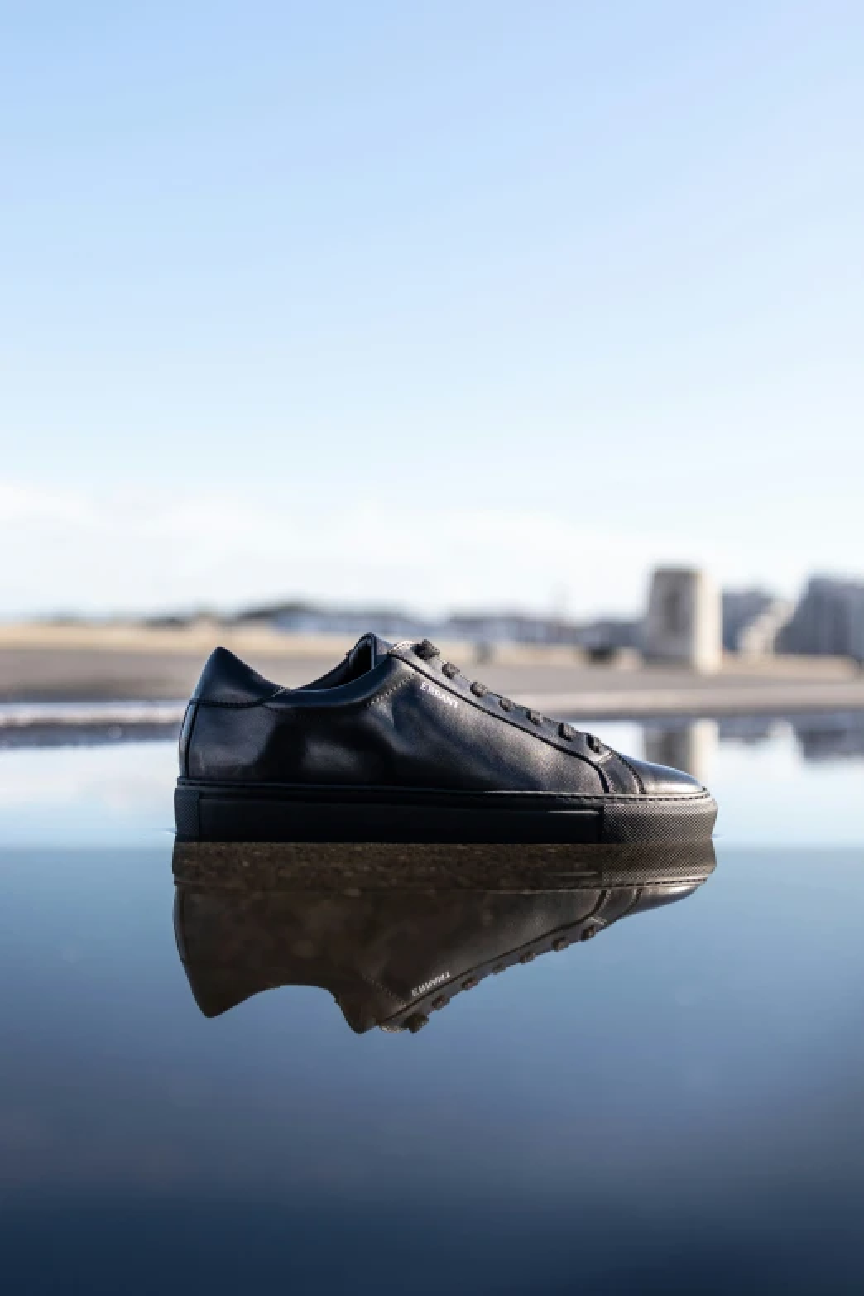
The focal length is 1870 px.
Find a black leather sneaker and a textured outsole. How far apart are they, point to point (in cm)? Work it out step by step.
Black leather sneaker: at (409, 763), depth ≈ 103.5 cm
Textured outsole: at (437, 818), depth ≈ 103.9 cm
Offset across the image ≈ 3.4 cm
Depth offset = 103.9 - 103.5 = 0.4 cm
Distance = √(offset across the image² + depth offset²) = √(3.4² + 0.4²) = 3.4 cm
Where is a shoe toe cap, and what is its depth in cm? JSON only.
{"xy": [666, 780], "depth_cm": 108.6}
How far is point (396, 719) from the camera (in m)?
1.034
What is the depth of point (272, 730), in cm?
103.5
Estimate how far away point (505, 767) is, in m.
1.043
